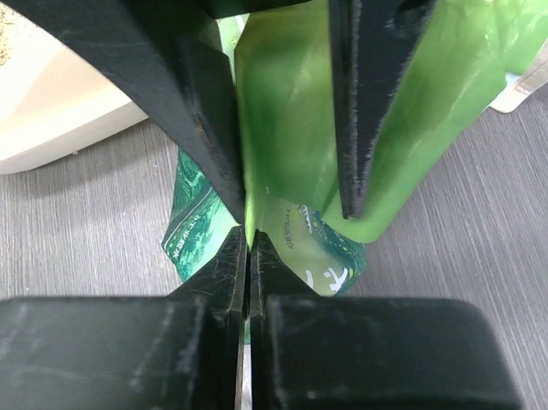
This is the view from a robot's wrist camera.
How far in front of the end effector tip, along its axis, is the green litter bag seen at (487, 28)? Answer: roughly 0.019m
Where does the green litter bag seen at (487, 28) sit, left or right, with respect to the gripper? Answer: right
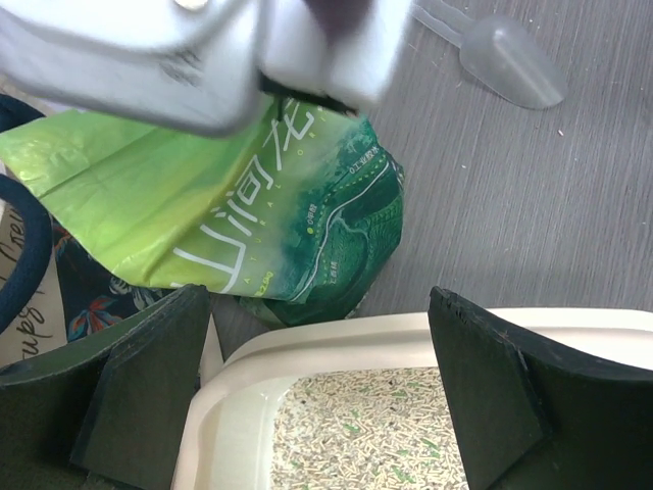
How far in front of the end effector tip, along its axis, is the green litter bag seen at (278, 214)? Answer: roughly 0.104m
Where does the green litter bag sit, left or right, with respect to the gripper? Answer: left
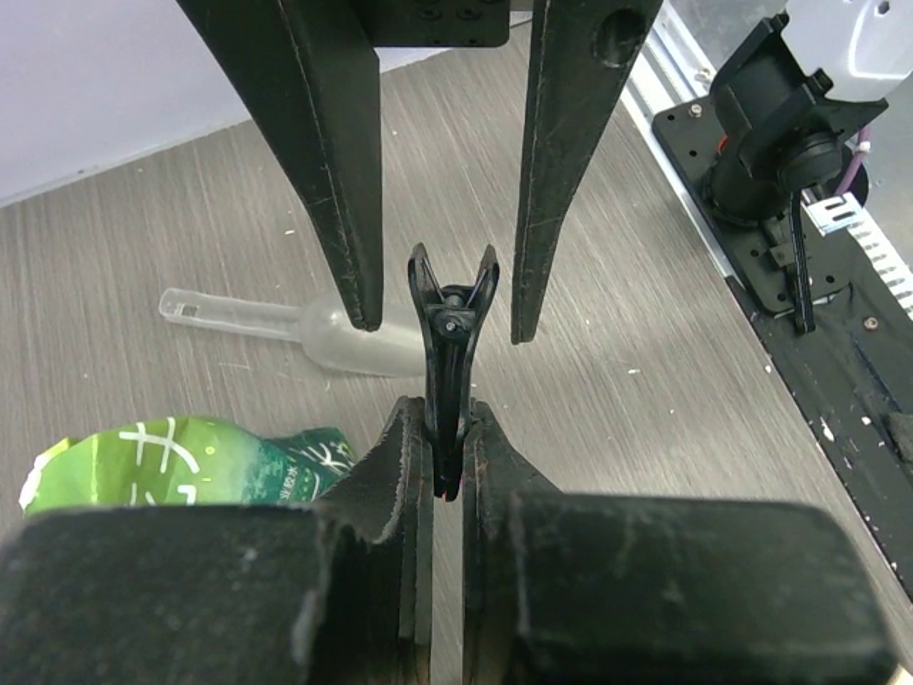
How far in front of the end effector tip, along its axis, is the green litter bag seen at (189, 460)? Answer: roughly 0.044m
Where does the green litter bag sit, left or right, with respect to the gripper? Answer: left
